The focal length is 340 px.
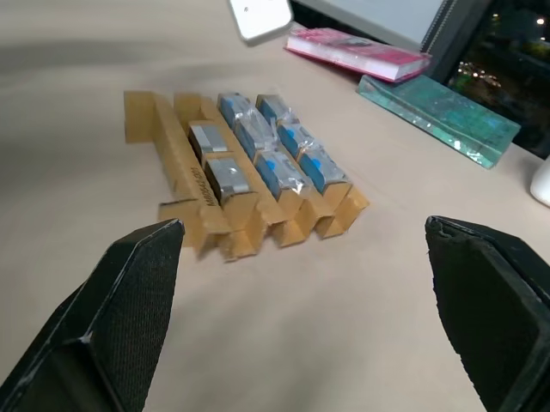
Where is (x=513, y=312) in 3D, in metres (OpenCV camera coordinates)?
(0.045, 0.020, 0.062)

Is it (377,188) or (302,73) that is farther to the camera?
(302,73)

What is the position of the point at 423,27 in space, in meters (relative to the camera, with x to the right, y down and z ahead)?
(0.359, -0.414, 0.784)

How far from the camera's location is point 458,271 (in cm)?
8.1

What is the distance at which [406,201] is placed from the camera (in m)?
0.37

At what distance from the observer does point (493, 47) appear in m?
0.87

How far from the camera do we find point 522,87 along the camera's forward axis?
2.755ft

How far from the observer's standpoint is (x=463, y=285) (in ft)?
0.26

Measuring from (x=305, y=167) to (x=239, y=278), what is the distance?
116 millimetres

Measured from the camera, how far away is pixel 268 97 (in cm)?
36.6

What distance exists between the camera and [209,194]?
24.7cm

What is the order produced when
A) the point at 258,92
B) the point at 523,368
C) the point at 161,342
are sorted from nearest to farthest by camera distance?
the point at 523,368
the point at 161,342
the point at 258,92

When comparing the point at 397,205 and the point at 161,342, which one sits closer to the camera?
the point at 161,342

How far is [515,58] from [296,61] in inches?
25.28

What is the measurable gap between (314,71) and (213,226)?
458mm

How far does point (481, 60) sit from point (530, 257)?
1.01 meters

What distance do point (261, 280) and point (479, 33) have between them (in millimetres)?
952

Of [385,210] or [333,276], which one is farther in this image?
[385,210]

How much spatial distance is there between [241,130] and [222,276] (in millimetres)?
135

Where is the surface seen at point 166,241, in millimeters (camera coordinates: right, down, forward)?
(-27, 10, 89)

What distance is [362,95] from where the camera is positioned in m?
0.57

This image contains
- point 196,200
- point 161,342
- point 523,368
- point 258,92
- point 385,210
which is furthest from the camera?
point 258,92

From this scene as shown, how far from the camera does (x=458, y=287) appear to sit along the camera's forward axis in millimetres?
81
